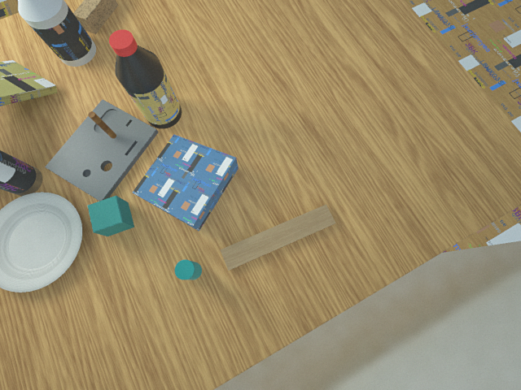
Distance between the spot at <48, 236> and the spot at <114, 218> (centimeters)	12.8
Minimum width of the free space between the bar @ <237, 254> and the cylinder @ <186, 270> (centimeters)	3.7
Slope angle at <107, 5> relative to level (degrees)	90
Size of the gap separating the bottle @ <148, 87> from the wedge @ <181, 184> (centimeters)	1.5
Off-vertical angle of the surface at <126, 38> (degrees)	90
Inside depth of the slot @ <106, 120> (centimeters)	0.4
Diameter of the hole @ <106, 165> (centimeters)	1.9
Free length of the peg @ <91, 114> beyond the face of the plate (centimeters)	6.7
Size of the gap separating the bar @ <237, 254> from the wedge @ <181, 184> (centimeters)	4.7
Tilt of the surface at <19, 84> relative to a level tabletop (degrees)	37
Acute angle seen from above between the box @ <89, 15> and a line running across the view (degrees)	65
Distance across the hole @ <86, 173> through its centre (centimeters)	1.4
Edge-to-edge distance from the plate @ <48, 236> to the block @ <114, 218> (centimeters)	2.8
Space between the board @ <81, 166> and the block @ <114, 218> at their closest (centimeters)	1.2
